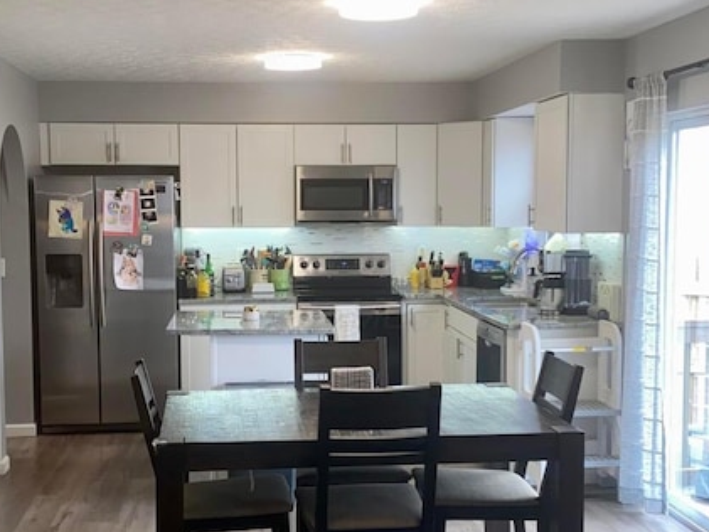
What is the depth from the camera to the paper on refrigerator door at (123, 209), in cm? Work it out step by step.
Edges: (120, 188), (120, 237)
True span across the view ≈ 33.0 cm
Apparent span = 237 - 188 = 49 px
Focal length ≈ 1020 px
Depth = focal length · true span / apparent span = 1020 · 33.0 / 49 = 686.9 cm
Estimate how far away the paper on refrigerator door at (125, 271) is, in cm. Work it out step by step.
Edges: (127, 246), (127, 291)
True span across the view ≈ 30.3 cm
Apparent span = 291 - 246 = 45 px
Depth = focal length · true span / apparent span = 1020 · 30.3 / 45 = 686.8 cm
